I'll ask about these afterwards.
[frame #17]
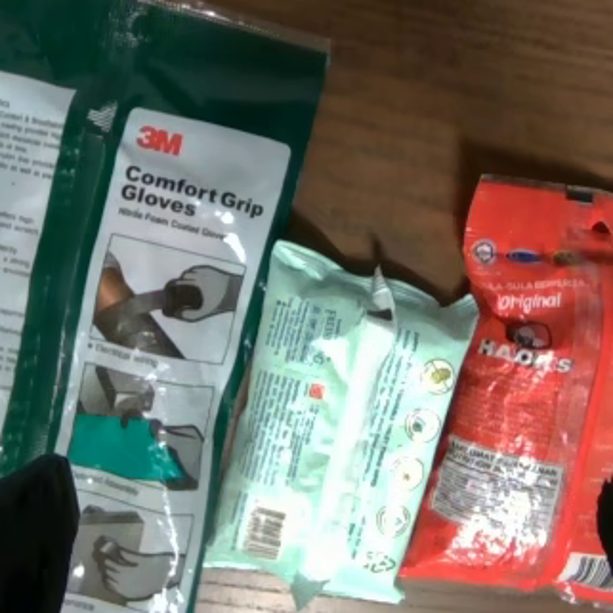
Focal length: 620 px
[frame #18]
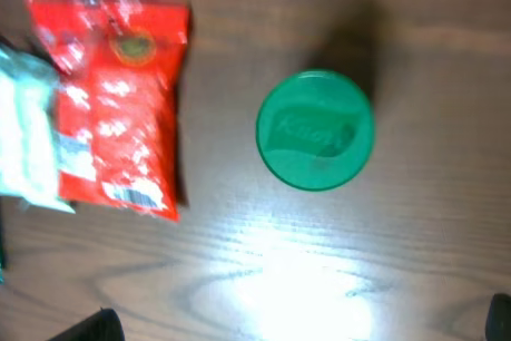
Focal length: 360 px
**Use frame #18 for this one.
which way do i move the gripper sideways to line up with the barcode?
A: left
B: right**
A

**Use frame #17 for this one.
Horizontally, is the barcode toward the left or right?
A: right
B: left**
A

